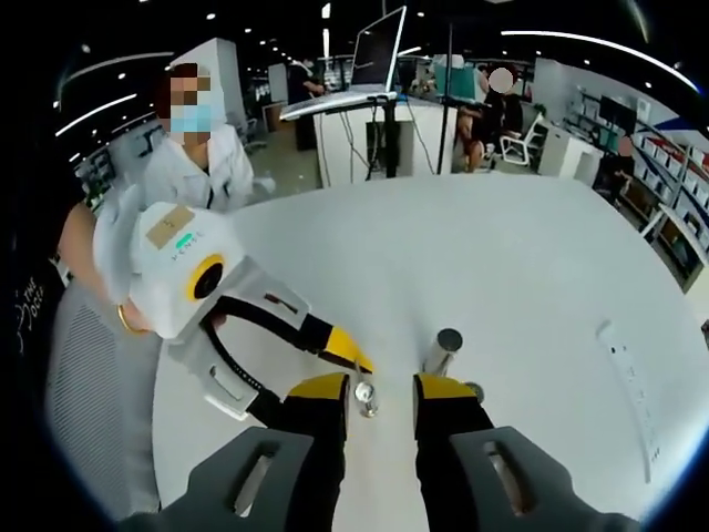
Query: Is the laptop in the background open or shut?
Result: The laptop is open.
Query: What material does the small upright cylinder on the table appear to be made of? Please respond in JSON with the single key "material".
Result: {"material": "metal"}
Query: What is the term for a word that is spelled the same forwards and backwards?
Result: Such a word is called a palindrome.
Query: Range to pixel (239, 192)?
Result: Approximately 0.728 m.
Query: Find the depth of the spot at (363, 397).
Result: Approximately 0.130 m.
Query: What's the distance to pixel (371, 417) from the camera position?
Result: Approximately 0.174 m.
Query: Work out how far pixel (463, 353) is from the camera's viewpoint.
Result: Approximately 0.210 m.
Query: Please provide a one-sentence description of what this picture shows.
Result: A wide-angle view shows gripper jaws with yellow tips above small metallic objects on a white table, while a masked person in a white coat holds another white gripper device in an office-like room.
